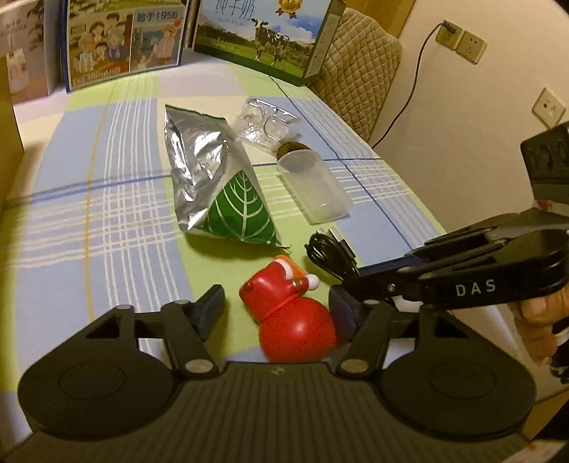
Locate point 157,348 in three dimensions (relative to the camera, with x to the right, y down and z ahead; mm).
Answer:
(-76, 78, 143)

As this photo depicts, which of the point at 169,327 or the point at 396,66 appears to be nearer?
the point at 169,327

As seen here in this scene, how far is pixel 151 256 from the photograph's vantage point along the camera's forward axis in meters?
0.184

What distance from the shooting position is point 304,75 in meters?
0.466

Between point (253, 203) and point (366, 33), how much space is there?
0.736 meters

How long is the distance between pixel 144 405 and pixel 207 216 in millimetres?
147

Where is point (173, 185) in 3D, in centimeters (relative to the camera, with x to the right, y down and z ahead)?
(-9.3, -3.6, 22.2)

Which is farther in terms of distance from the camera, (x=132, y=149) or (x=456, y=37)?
(x=456, y=37)

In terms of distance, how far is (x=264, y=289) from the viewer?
0.152 m

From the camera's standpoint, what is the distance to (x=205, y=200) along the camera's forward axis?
0.608 ft

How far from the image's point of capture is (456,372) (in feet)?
0.156

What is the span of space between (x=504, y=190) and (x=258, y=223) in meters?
0.749

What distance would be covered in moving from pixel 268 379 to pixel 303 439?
19 millimetres

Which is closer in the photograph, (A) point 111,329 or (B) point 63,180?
(A) point 111,329

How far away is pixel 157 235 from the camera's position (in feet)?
0.647

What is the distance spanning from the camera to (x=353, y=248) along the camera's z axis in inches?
9.63

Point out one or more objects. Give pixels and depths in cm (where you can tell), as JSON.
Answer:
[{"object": "quilted chair cover", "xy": [359, 67], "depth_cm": 68.6}, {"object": "checked table", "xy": [89, 213], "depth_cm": 18.8}, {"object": "red toy", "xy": [288, 313], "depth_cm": 14.0}, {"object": "foil pouch", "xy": [213, 177], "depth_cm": 20.7}, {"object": "clear cup", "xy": [315, 185]}]

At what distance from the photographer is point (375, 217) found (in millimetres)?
284
